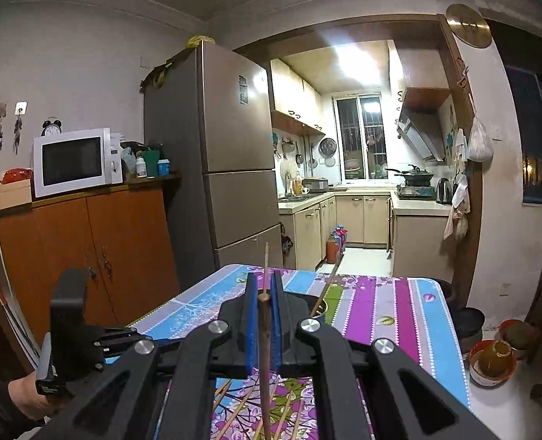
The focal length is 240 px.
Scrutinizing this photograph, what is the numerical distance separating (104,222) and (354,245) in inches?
119.44

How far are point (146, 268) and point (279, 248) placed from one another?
0.842 metres

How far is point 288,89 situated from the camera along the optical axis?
7.363 feet

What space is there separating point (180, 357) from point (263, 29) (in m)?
2.000

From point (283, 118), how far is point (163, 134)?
1.463m

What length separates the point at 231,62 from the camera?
106.6cm

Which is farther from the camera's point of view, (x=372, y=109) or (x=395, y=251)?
(x=372, y=109)

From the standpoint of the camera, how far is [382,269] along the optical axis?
2.384 m

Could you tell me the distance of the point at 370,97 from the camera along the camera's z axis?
3071mm

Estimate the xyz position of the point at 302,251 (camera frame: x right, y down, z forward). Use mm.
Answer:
(287, 287, 2121)

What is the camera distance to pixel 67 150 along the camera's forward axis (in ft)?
2.093

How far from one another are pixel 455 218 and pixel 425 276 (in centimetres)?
54.1

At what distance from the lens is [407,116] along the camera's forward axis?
1.823 m

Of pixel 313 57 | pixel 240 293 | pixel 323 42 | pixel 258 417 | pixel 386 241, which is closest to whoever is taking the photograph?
pixel 258 417

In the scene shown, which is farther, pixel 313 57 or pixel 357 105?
pixel 357 105

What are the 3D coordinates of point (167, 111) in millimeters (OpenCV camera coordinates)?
(-564, -599, 1123)

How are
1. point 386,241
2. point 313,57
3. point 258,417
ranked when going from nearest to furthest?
point 258,417
point 313,57
point 386,241

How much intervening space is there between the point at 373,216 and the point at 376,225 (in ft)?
0.437

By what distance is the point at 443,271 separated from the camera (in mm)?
1410

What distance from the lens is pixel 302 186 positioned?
3.195 m

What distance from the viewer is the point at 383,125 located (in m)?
3.110

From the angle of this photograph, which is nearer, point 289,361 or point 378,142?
point 289,361

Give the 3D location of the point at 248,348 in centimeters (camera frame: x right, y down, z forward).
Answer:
(-0.7, 4.3, 7.2)
